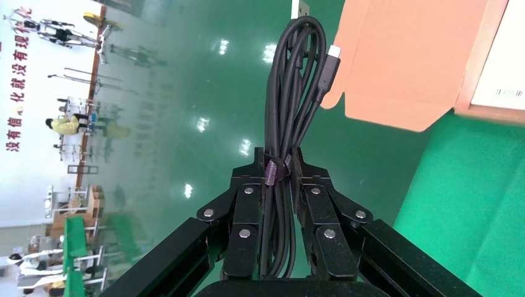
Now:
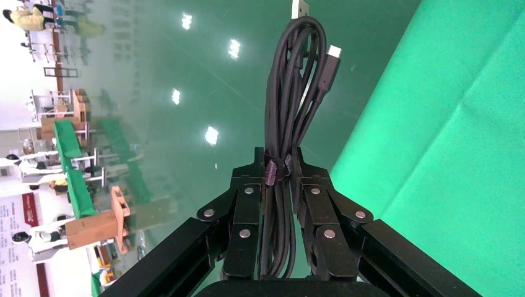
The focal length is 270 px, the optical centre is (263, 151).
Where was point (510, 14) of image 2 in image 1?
[492, 186]
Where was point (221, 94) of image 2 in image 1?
hidden
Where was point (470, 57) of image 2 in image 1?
[467, 216]
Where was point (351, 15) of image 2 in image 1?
[356, 166]
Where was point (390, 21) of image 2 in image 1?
[391, 176]
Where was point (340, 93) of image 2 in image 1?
hidden
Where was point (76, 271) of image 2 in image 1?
out of view
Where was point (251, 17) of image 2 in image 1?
hidden
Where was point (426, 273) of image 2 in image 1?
on the gripper
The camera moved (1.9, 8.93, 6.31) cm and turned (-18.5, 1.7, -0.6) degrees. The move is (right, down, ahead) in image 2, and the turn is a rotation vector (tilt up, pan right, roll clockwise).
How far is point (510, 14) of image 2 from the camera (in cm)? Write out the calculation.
In image 1: (492, 186)
Lens distortion: small
Without the rotation = (492, 186) rotated by (18.5, -1.7, 0.6) degrees = (481, 101)
Parallax in y = 101 − 14 = 87 px
Pixels from centre = 101 − 151 = -50 px
Depth = (focal length × move down − pixels from centre × move ahead) / parallax = (270 × 8.93 − (-50) × 6.31) / 87 = (2411.1 − (-315.5)) / 87 = 2726.6 / 87 = 31.3 cm
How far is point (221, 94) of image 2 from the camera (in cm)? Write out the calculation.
In image 1: hidden, so can't triangulate
Estimated depth ≈ 76.4 cm
